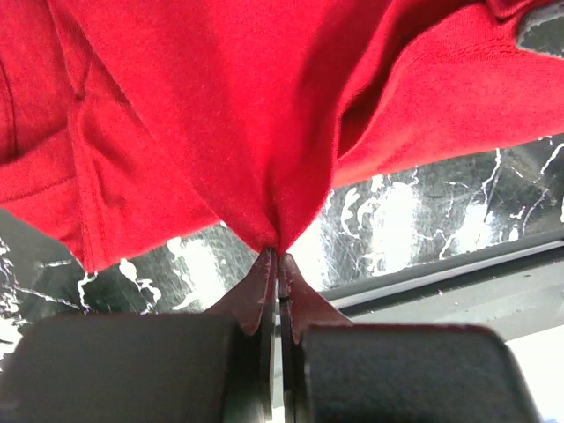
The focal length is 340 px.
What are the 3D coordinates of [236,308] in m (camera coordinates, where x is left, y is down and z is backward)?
(0.011, 0.023, -0.083)

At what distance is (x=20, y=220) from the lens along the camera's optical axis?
0.161 meters

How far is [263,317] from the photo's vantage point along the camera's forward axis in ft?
0.253

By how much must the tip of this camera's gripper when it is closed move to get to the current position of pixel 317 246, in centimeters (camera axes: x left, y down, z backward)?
(-2.5, 0.1, -7.8)

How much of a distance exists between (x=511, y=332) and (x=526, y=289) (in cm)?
7.1

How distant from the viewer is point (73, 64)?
122 millimetres

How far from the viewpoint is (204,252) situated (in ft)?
0.688

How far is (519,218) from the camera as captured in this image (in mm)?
256

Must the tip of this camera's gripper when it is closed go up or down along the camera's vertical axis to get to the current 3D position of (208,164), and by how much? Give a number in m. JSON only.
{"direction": "up", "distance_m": 0.040}

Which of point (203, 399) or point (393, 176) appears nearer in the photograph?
point (203, 399)

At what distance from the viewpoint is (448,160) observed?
20.7 cm

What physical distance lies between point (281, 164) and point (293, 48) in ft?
0.153

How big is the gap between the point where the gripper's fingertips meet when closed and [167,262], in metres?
0.090

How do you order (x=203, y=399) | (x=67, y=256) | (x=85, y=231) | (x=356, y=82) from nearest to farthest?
(x=203, y=399)
(x=356, y=82)
(x=85, y=231)
(x=67, y=256)

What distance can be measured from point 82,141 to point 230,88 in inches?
2.45

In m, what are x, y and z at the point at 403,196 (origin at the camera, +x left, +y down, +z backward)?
(-0.076, -0.011, -0.217)

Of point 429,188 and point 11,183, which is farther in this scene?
point 429,188

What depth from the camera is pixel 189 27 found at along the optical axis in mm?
119

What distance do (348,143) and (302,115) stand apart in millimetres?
25

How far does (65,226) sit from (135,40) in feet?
0.339

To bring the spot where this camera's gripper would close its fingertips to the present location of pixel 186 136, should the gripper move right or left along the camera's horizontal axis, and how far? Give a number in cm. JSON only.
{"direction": "left", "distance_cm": 3.5}

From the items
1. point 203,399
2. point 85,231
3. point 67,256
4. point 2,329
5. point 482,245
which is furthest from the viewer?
point 482,245

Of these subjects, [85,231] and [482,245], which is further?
[482,245]

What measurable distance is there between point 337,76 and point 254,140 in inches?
1.68

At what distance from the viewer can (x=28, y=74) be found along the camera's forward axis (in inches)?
5.16

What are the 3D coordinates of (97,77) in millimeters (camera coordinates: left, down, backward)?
(67, -49, -122)

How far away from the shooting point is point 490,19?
11.3cm
